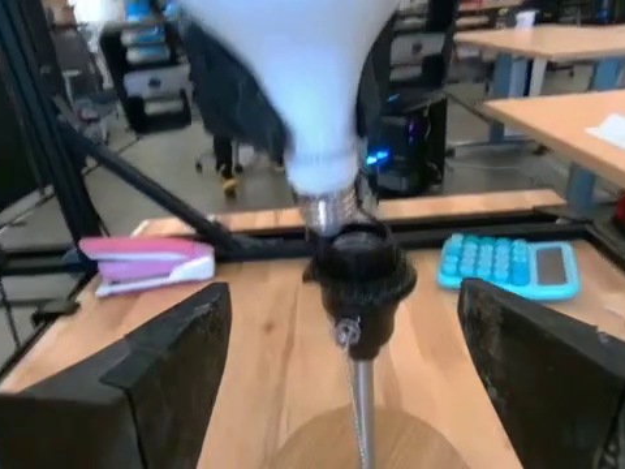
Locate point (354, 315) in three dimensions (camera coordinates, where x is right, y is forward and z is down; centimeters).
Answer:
(1.9, 18.7, 3.6)

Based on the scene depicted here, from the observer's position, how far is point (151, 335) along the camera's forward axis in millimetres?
77

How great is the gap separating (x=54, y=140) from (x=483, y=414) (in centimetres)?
61.5

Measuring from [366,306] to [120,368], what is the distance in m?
0.129

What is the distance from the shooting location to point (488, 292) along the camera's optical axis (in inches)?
3.61

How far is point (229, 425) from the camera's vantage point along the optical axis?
37.6 centimetres

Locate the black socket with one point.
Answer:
(360,276)

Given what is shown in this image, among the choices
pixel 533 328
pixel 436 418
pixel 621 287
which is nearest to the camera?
pixel 533 328

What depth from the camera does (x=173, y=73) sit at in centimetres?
21.4

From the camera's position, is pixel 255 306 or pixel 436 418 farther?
pixel 255 306

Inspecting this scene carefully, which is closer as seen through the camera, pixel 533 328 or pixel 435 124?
pixel 533 328

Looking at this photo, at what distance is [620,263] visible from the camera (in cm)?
52.9

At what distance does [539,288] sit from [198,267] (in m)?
0.435

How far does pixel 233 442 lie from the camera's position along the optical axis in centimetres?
36.0

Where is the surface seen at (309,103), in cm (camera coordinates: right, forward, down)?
(-0.1, 15.9, -5.0)

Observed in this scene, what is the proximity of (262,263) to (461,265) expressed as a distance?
281 millimetres

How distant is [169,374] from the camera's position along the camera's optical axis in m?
0.072

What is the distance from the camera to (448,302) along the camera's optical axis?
50.3 centimetres
